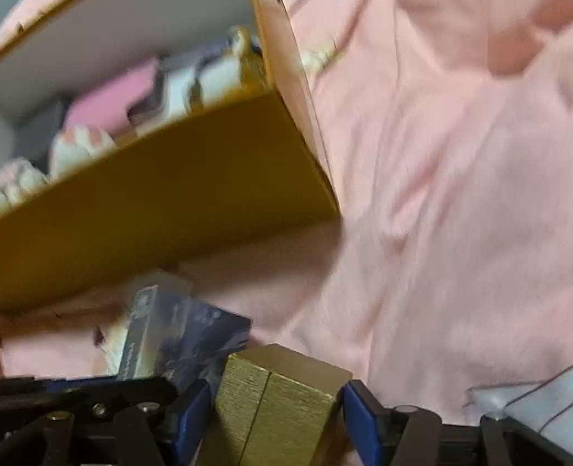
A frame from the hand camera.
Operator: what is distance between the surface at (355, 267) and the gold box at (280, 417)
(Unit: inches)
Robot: 4 inches
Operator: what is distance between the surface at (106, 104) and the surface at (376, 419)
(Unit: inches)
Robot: 13 inches
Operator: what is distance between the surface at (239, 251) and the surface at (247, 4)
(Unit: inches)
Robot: 9 inches
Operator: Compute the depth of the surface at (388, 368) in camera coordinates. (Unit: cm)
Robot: 16 centimeters
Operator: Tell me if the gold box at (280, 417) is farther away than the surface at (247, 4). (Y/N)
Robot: N
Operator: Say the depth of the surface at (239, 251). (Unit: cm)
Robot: 25 centimeters
